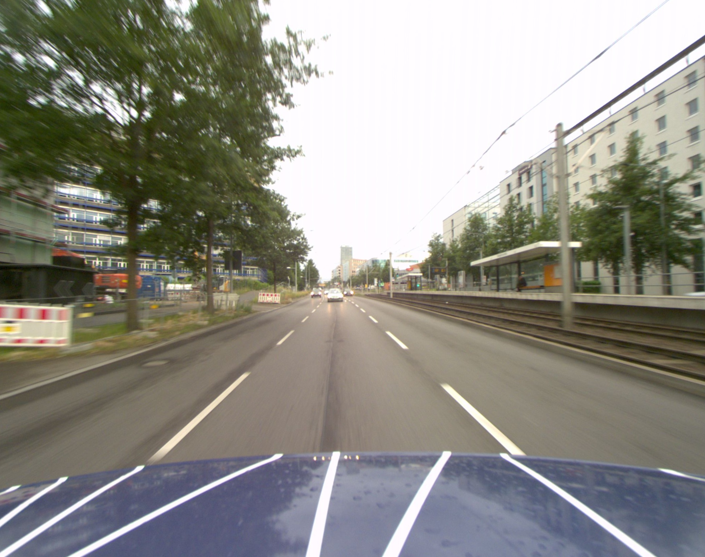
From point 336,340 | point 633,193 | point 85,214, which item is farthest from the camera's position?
point 85,214

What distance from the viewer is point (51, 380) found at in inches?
231

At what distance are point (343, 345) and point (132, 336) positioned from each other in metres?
6.38

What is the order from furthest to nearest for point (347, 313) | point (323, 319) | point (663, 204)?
1. point (663, 204)
2. point (347, 313)
3. point (323, 319)

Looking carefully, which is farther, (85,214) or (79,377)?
(85,214)

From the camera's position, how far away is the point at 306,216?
18517 mm

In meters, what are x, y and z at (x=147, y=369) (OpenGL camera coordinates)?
(-4.55, -2.01, -6.95)

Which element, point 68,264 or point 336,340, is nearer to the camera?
point 336,340

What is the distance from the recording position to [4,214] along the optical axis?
15575mm

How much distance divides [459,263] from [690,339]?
214 feet

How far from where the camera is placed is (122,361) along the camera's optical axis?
7420 millimetres

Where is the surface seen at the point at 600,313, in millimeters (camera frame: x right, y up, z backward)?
(11410, -1626, -15713)

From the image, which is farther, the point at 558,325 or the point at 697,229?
the point at 697,229

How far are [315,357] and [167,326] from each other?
8023 mm

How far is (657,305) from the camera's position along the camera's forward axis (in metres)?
12.2

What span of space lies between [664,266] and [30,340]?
41.6 meters

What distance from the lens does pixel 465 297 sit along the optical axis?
32968mm

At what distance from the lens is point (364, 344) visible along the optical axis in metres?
9.20

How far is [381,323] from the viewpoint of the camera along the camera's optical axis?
14.2 m

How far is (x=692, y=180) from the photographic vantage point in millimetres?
33349

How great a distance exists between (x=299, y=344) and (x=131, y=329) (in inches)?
221

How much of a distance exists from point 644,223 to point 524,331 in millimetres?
21282

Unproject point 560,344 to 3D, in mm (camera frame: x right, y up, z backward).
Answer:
(5996, -1923, -9782)
